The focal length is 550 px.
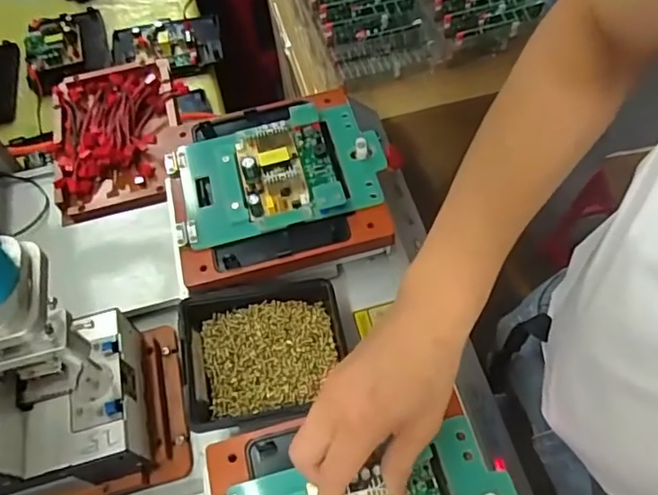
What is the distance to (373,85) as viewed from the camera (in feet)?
2.697

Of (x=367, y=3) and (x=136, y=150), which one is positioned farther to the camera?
(x=367, y=3)

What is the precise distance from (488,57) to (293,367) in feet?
1.961

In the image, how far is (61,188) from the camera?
24.34 inches

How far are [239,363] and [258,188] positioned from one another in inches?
6.46

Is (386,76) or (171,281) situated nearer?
(171,281)

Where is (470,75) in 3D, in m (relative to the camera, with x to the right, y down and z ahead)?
(0.213, -0.258, 0.833)

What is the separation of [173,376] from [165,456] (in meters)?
0.075

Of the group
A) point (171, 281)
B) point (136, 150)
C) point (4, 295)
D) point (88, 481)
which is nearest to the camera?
point (4, 295)

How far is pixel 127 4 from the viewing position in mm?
1054

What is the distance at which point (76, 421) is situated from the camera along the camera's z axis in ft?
1.409

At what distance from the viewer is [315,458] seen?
1.177 ft

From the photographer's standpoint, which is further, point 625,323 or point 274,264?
point 274,264

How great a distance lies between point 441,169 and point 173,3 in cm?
57.9

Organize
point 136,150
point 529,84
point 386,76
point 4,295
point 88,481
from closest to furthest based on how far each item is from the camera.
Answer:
point 4,295 < point 529,84 < point 88,481 < point 136,150 < point 386,76

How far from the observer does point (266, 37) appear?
206.1 centimetres

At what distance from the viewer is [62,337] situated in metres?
0.366

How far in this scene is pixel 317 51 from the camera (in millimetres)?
853

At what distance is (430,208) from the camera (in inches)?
40.27

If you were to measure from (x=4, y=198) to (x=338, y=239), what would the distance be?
0.411m

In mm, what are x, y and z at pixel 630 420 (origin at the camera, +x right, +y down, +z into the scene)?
(192, 110, 345)

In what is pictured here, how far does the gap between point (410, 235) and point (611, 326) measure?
291mm

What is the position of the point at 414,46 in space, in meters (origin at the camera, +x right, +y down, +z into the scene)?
(0.131, -0.309, 0.856)
